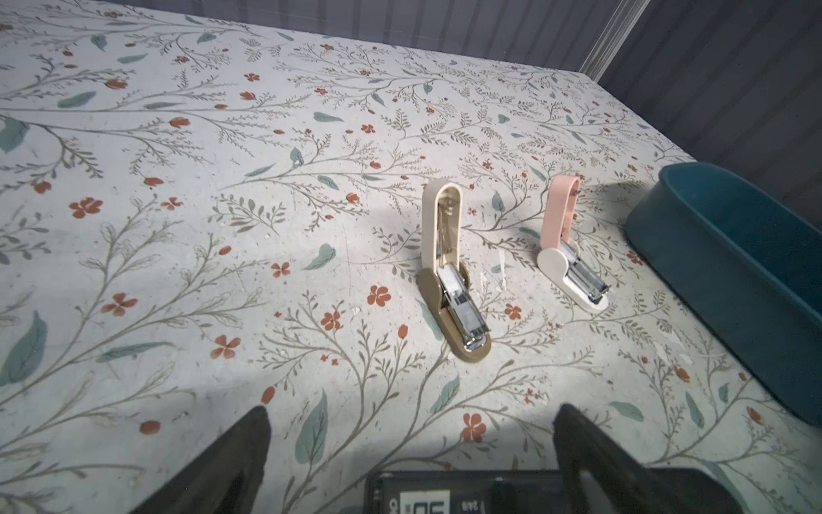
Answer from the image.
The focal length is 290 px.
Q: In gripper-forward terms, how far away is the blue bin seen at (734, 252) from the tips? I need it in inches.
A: 5.7 inches in the pointing direction.
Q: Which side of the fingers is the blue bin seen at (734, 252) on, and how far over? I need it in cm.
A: Something like 26.3 centimetres right.
